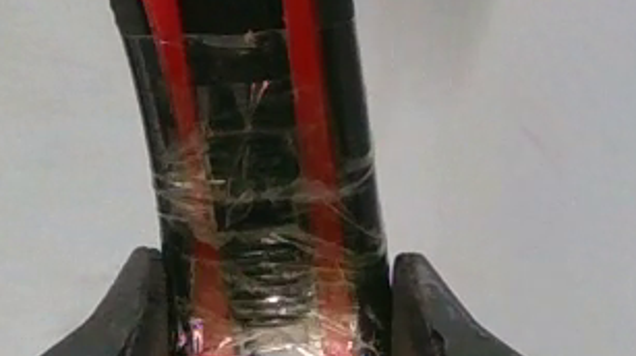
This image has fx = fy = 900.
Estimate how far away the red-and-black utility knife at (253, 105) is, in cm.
12.0
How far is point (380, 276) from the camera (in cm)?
13.2
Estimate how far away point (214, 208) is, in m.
0.125
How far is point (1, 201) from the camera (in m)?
0.252
